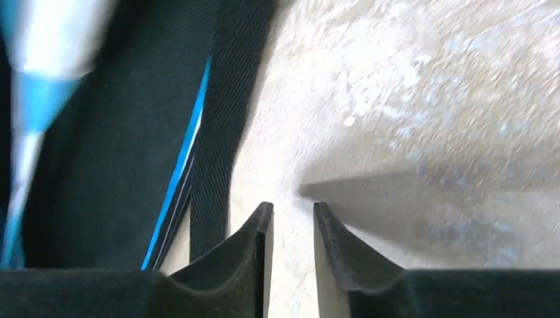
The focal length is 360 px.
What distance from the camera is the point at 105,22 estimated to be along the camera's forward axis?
182 mm

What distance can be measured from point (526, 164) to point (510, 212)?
0.02 metres

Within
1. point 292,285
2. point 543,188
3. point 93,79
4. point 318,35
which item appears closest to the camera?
point 543,188

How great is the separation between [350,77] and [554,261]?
90mm

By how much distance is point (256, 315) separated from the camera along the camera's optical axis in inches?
4.15

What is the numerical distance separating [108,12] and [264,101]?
9.3 cm

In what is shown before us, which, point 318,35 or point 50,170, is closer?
point 318,35

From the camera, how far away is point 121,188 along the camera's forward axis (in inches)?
9.08

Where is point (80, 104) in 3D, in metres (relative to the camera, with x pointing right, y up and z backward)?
(-0.122, 0.034, -0.224)

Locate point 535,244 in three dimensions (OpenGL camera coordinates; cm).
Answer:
(8.3, -2.8, -10.8)

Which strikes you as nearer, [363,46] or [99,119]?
[363,46]

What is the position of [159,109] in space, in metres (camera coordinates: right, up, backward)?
(-0.063, 0.026, -0.192)

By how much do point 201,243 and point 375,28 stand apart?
0.490ft

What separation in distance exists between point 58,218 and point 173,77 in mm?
177

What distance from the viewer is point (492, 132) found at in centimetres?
10.6

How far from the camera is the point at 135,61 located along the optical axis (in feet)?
0.62

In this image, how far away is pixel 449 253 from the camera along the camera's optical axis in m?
0.13

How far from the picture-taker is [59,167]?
25.7 cm

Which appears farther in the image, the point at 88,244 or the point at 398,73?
the point at 88,244

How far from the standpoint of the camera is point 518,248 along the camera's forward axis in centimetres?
11.2

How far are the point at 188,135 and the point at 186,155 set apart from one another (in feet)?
0.04

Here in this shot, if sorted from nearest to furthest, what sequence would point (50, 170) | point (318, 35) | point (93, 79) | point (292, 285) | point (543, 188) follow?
point (543, 188) < point (318, 35) < point (292, 285) < point (93, 79) < point (50, 170)

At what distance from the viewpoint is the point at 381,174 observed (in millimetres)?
131
